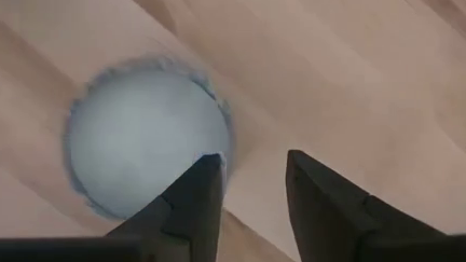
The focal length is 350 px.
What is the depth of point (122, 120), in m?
0.149
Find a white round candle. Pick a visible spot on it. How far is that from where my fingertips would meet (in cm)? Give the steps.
Where the fingertips would meet: at (257, 165), depth ≈ 10.9 cm
White round candle: at (146, 135), depth ≈ 14.9 cm
Ahead = object depth − fingertip depth = 14.9 − 10.9 = 4.0 cm
Right of the fingertips ≈ -4.4 cm
Down from the fingertips ≈ -0.6 cm
Straight-line distance = √(ahead² + right² + down²) = √(4.0² + (-4.4)² + (-0.6)²) = 6.0 cm
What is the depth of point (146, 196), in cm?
15.2
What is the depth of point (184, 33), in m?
0.150
